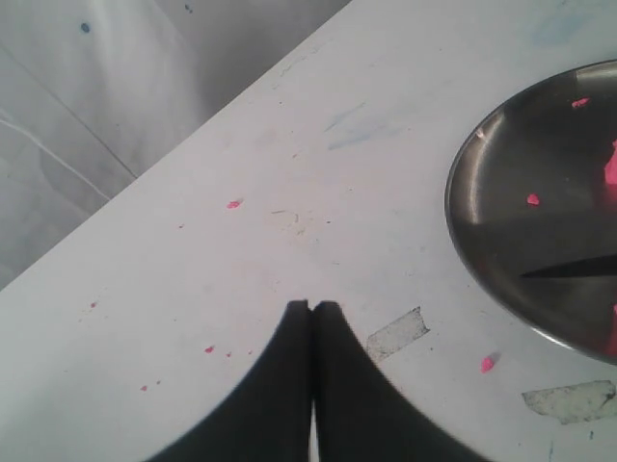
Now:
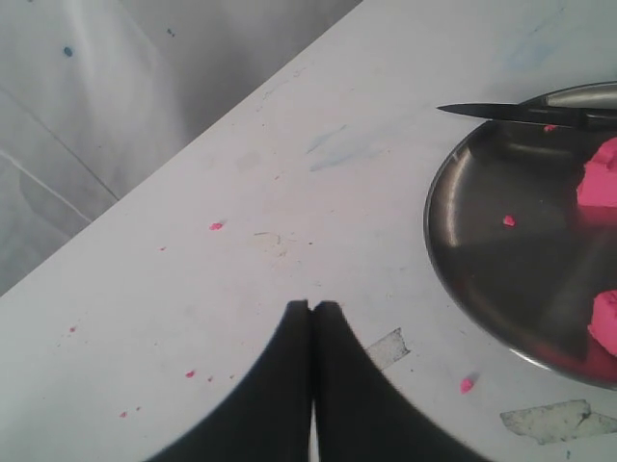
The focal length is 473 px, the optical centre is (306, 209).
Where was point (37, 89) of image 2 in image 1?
[55, 65]
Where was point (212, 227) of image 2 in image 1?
[229, 206]
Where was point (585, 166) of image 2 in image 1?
[614, 143]
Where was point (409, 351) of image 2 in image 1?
[428, 330]
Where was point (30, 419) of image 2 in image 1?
[52, 391]
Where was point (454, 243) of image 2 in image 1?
[476, 220]
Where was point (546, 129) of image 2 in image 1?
[573, 105]
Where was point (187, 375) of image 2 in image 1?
[206, 351]
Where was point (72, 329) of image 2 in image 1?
[93, 305]
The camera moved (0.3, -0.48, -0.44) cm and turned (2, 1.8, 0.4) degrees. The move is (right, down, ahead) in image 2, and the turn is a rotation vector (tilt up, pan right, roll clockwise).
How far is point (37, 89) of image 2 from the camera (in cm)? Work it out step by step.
Same point in image 1: (55, 65)
Lens distortion: small
With the camera's turn undone = (55, 65) rotated by (-2, -1.8, -0.4) degrees = (37, 82)
Disparity in y = 82 - 89 = -7 px, too small to triangulate
Depth by eye ≈ 52.4 cm
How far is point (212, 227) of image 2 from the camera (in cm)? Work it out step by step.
Same point in image 1: (229, 206)
Lens distortion: small
With the camera's turn undone = (229, 206) rotated by (-2, -1.8, -0.4) degrees = (214, 223)
Disparity in y = 223 - 227 = -4 px, too small to triangulate
Depth by eye ≈ 47.8 cm
